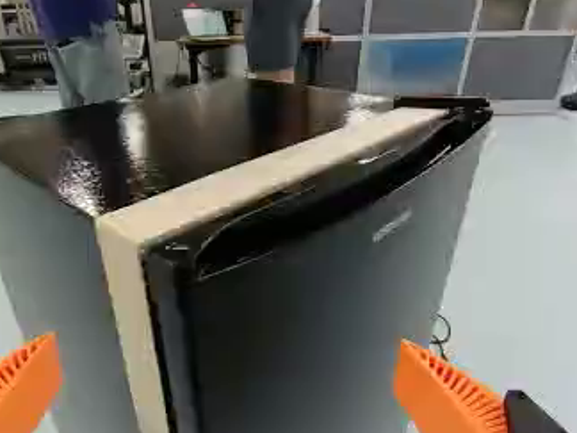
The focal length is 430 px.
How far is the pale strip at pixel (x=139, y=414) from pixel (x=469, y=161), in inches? About 17.2 inches
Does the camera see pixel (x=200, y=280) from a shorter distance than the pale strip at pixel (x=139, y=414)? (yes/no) Yes
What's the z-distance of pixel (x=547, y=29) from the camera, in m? About 3.784 metres
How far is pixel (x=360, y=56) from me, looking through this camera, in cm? About 365.2 centimetres
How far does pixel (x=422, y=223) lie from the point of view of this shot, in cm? About 45.7 centimetres
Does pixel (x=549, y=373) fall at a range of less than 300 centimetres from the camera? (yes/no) Yes
